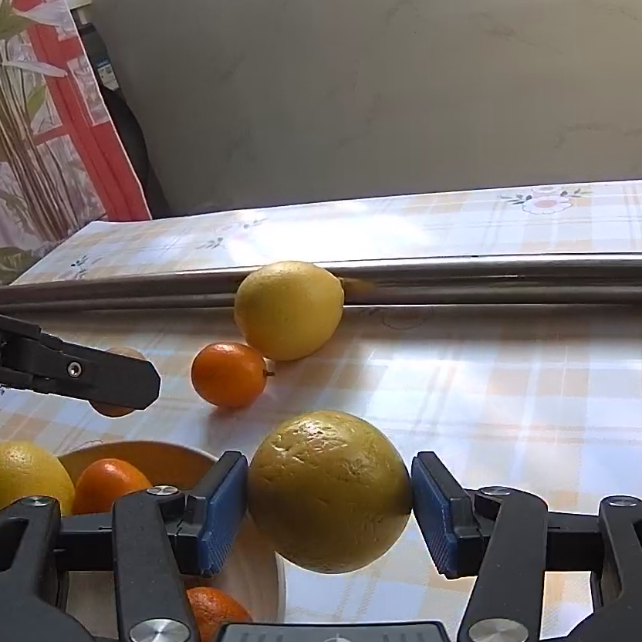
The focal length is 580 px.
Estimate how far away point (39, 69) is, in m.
0.91
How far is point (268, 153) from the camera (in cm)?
164.8
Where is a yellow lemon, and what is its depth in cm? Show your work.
Pixel: (289, 304)
Edge pixels: (235, 305), (341, 317)
Span in pixels = √((341 - 235)² + (317 - 305)²) = 107 px
Physical span ≈ 5.9 cm
Depth = focal length × physical span / span in pixels = 580 × 5.9 / 107 = 32.0 cm
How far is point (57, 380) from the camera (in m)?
0.17
